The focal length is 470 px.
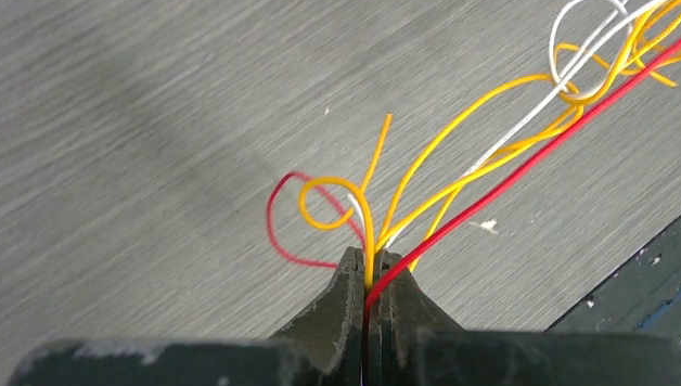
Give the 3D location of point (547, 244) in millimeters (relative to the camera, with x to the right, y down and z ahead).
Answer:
(142, 35, 310)

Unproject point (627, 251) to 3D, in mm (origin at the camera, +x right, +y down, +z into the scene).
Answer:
(216, 44, 332)

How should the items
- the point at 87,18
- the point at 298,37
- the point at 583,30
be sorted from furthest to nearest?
the point at 583,30
the point at 298,37
the point at 87,18

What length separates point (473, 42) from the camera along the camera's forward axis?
0.267 metres

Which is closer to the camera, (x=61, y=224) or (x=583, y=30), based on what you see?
(x=61, y=224)

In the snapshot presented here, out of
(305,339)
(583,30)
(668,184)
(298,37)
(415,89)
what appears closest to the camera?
(305,339)

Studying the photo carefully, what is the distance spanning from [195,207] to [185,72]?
0.066 m

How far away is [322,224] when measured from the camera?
262 mm

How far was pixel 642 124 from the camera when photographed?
0.314 metres

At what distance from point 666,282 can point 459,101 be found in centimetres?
24.2

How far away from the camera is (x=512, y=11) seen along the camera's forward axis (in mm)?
270

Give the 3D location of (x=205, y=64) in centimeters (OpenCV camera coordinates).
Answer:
(-6.4, -6.2, 23.2)

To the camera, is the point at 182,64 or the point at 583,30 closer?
the point at 182,64

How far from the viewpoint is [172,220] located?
0.794 ft

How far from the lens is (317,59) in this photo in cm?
24.6

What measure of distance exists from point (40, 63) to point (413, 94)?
0.582 ft

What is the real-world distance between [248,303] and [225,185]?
66 mm

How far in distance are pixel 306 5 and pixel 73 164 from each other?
0.437 feet

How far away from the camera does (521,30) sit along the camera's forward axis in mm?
274

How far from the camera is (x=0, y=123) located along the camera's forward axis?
0.215 meters

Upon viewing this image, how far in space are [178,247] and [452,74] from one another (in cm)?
17.7

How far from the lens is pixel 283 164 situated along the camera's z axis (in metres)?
0.251

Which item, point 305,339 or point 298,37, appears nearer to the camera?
point 305,339
